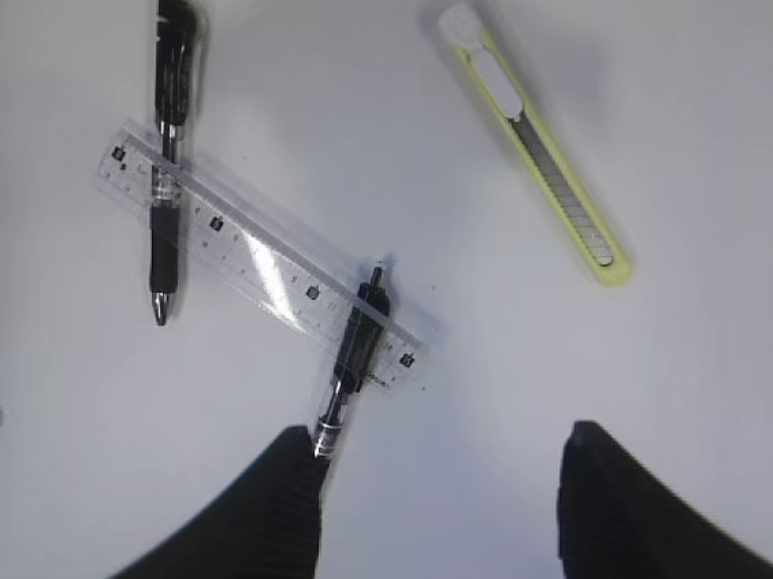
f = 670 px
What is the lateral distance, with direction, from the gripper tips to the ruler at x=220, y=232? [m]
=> Left: 0.087 m.
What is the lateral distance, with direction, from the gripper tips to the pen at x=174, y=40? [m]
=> Left: 0.101 m.
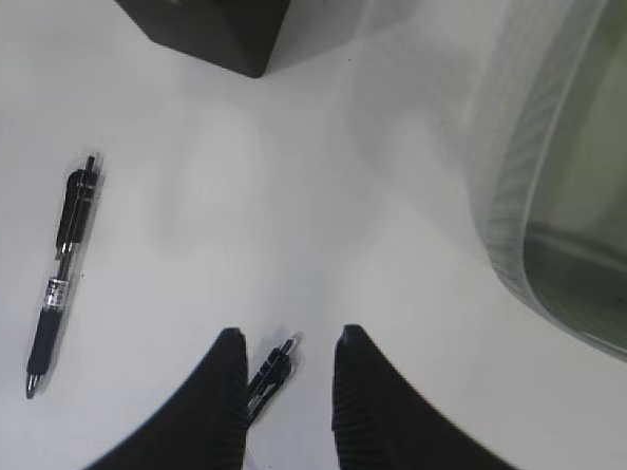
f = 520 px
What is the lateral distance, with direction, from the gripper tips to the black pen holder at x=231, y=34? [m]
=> Left: 0.022 m.
